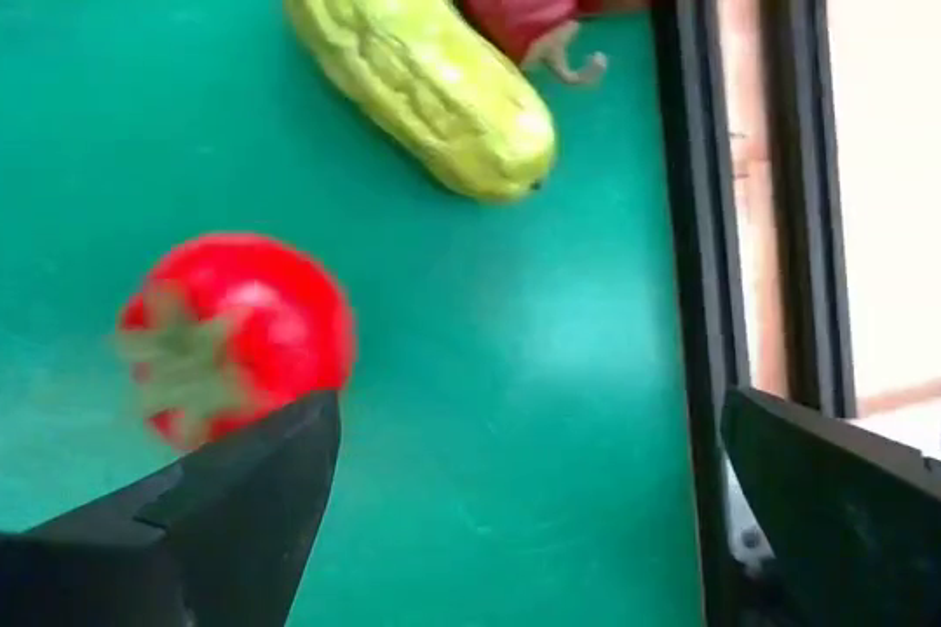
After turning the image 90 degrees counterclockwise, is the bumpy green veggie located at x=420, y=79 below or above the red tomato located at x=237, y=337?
Above
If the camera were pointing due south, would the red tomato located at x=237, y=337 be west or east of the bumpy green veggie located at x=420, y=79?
East
